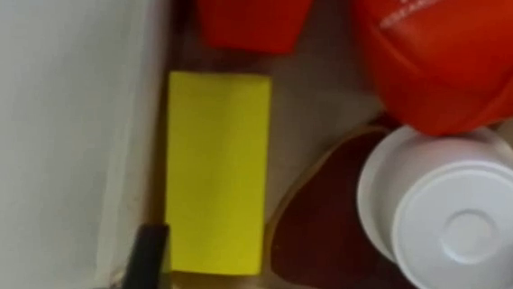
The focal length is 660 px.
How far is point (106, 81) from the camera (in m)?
0.231
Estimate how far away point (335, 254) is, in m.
0.219
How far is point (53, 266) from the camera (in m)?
0.244
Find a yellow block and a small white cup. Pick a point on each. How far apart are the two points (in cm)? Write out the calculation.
Yellow block: pixel (218, 102), depth ≈ 18.6 cm
Small white cup: pixel (451, 209), depth ≈ 16.0 cm
Gap in the image plane ≈ 6.3 cm
Depth gap = 18.6 - 16.0 = 2.6 cm
Distance = sqrt(gap in the image plane^2 + depth gap^2) = sqrt(6.3^2 + 2.6^2) = 6.8 cm
